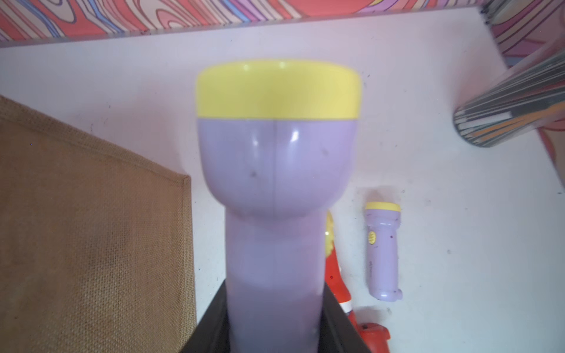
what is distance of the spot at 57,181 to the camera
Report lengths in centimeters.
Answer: 13.9cm.
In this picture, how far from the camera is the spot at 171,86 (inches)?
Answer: 15.5in.
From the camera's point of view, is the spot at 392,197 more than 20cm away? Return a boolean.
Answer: True
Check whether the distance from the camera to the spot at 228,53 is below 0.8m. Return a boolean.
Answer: True
